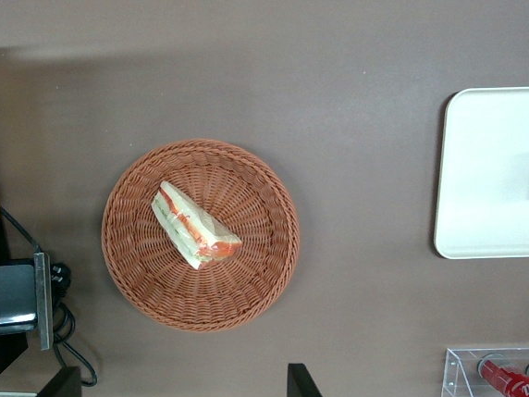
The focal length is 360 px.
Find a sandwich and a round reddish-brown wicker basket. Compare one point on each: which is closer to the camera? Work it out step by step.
Sandwich: pixel (193, 225), depth ≈ 47.6 cm
Round reddish-brown wicker basket: pixel (233, 278), depth ≈ 58.6 cm
Comparison: 47.6 < 58.6
Closer to the camera: sandwich
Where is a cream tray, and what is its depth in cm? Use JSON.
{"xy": [483, 185], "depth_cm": 56.4}
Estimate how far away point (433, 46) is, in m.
0.526
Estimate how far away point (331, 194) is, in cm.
57.0
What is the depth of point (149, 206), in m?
0.560
